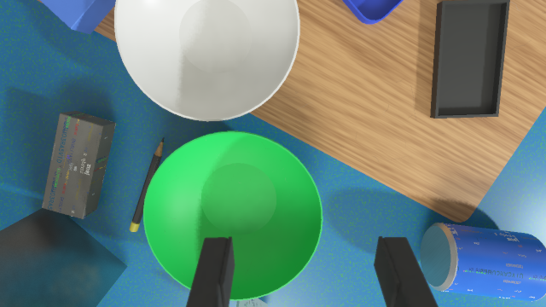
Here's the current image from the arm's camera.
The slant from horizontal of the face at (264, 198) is 0 deg.
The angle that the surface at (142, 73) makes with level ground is 59 deg.
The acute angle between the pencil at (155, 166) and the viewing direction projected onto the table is 24 deg.
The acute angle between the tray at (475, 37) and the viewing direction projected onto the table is 1 deg.
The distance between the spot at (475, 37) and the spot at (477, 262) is 237 mm.
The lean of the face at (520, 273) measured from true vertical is 77 deg.
